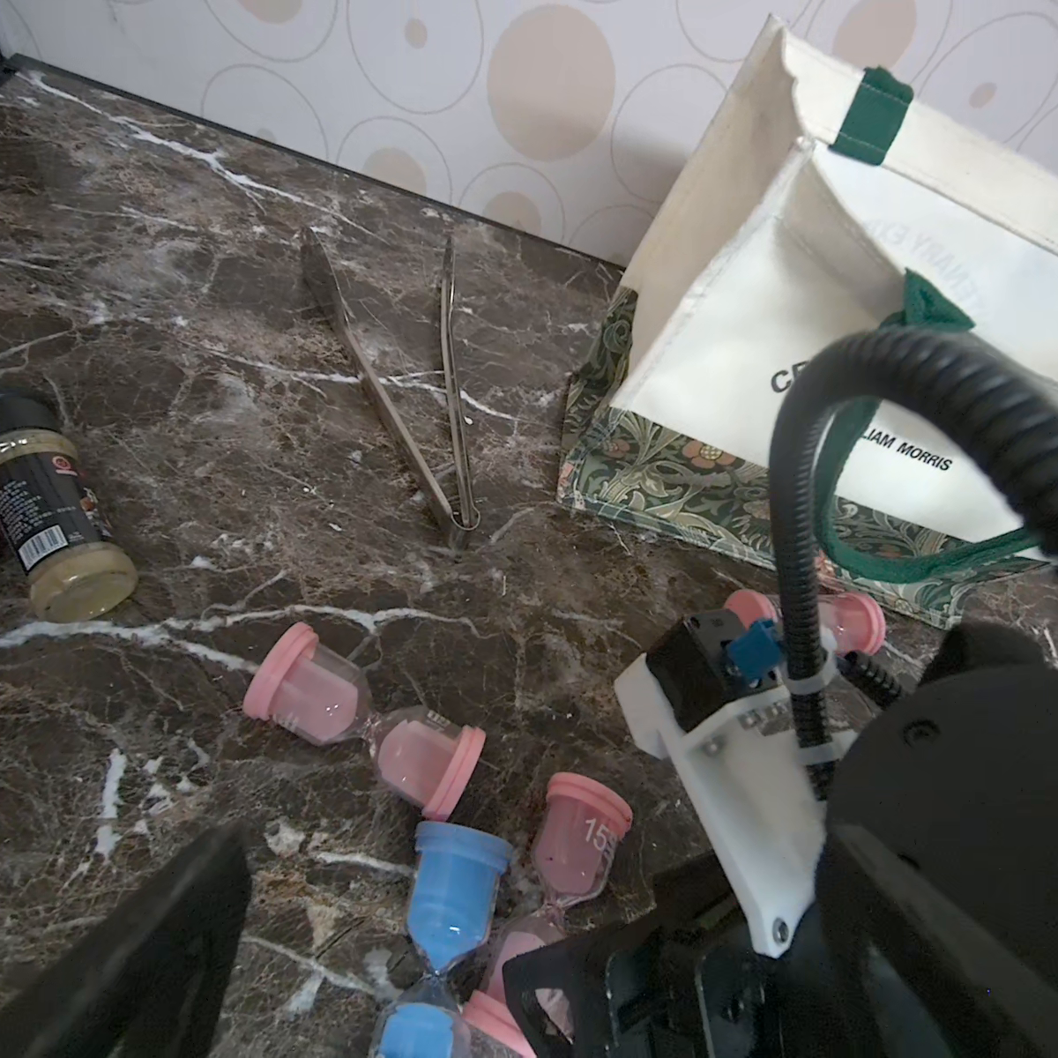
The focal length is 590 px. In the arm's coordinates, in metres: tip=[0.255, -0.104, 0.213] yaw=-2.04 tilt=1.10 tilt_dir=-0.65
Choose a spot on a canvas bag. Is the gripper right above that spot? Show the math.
Canvas bag: pixel (845, 214)
Where the gripper would land: (370, 921)
Gap right in the picture ~ 0.121 m
Gap up in the picture ~ 0.208 m
Picture right, in the arm's axes = (cos(yaw), sin(yaw)) = (cos(-2.04), sin(-2.04)) = (-0.452, -0.892)
Picture up, in the arm's axes = (-sin(yaw), cos(yaw)) = (0.892, -0.452)
Move = gap right * picture right + gap up * picture up = 0.121 * (-0.452, -0.892) + 0.208 * (0.892, -0.452) = (0.131, -0.202) m
Goal = tip + move = (0.255, -0.104) + (0.131, -0.202) = (0.386, -0.306) m
Distance to move = sqrt(0.131**2 + (-0.202)**2) = 0.241 m
Lined up (within 0.02 m)? 0.241 >= 0.02, so no
